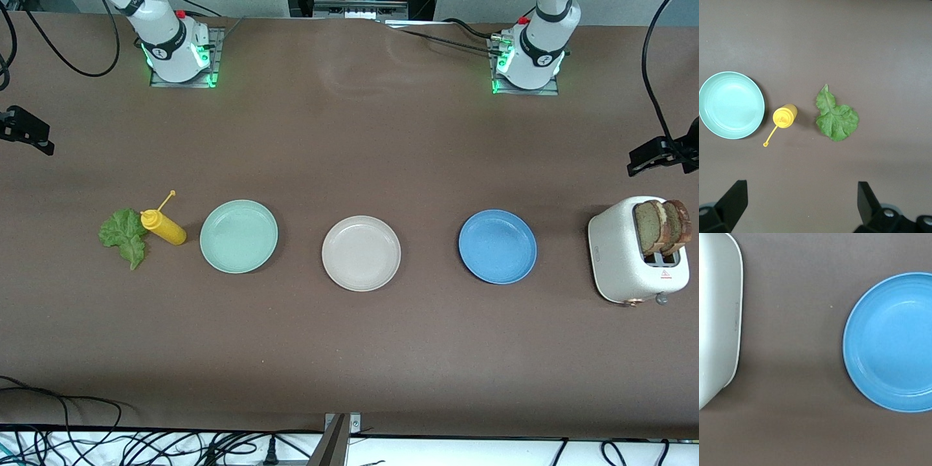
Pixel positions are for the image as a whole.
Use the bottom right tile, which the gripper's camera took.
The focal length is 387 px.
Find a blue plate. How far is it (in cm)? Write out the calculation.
Position in the image: (915, 343)
Edge pixels: (913, 272), (913, 412)
Size in the image = 412 − 272 = 140 px
Actual size ≈ 20.0 cm
Depth = focal length × actual size / size in the image = 387 × 20.0 / 140 = 55.3 cm
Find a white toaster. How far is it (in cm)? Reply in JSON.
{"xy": [707, 316], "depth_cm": 40.5}
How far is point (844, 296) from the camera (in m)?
0.550
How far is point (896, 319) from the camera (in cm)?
55.1
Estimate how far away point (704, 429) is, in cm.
59.2
